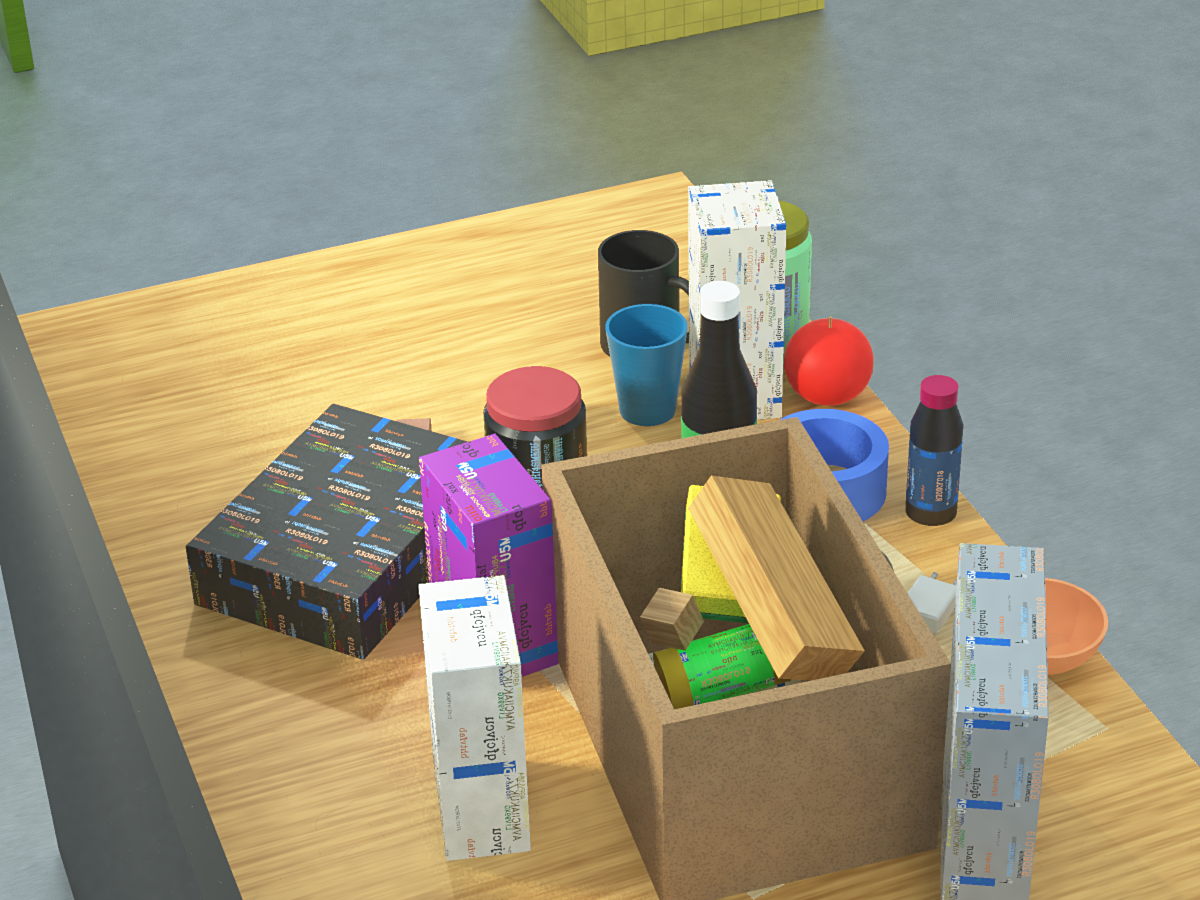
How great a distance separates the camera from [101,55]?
4310 millimetres

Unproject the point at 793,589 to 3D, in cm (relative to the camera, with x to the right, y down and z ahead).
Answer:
(13.3, 9.6, 172.7)

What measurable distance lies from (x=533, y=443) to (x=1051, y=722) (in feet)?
1.565

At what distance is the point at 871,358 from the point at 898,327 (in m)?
1.389

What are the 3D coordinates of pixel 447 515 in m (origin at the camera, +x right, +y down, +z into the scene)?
(-0.113, 0.049, 1.868)

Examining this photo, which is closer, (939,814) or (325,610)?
(939,814)

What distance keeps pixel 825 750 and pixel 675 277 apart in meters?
0.659

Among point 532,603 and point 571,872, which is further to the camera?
point 532,603

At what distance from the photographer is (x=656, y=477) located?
1.881 m

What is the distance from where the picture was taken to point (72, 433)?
2.204 metres

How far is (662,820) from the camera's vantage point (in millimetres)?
1676

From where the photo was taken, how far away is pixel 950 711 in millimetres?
1723

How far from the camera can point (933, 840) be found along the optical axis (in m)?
1.760

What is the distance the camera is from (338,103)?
414.8cm

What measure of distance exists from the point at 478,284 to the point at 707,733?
844 mm

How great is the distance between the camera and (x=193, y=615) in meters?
1.995

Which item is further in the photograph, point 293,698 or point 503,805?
point 293,698

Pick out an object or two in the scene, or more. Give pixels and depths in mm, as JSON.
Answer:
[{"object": "box", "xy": [476, 717], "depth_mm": 1694}, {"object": "block", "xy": [775, 579], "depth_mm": 1725}]
